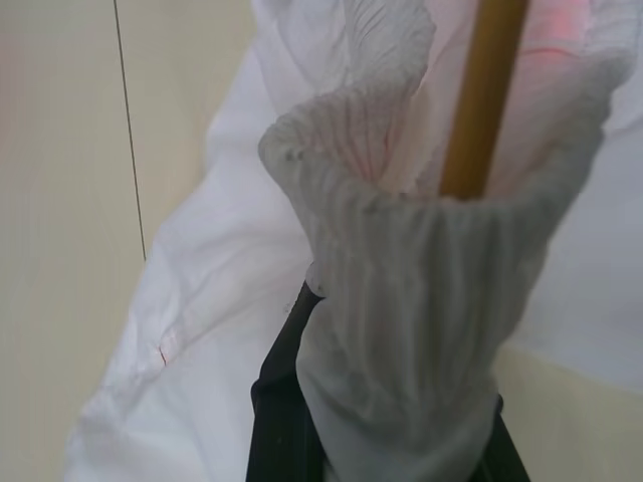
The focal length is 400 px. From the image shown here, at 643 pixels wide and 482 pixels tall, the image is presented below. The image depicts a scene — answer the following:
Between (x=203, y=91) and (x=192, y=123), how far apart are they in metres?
0.019

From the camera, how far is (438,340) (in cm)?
7.2

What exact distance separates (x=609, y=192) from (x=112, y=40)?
306 mm

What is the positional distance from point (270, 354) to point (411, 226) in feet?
0.125

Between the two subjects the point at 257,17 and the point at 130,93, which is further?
the point at 130,93

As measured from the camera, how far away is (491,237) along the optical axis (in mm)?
90

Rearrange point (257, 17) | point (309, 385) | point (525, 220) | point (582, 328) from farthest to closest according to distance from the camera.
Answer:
point (257, 17) → point (582, 328) → point (525, 220) → point (309, 385)

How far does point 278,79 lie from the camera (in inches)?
6.49

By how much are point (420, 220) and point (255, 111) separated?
0.448 ft

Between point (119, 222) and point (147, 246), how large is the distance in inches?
1.53

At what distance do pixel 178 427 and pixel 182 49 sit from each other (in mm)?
210

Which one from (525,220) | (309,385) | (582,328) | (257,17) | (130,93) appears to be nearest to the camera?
(309,385)

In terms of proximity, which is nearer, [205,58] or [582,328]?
[582,328]

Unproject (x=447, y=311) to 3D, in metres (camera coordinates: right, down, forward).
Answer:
(0.024, 0.013, 0.076)

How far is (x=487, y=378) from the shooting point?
2.83 inches

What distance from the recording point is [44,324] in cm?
30.6

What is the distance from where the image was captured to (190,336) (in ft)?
0.629

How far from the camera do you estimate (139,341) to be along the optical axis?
0.212m

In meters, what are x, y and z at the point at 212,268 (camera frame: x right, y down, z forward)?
(-0.051, 0.012, 0.188)

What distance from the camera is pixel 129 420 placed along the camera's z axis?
21.0cm

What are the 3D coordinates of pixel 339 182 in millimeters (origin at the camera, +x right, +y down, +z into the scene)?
(5, -14, 93)

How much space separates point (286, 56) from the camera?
0.161 m
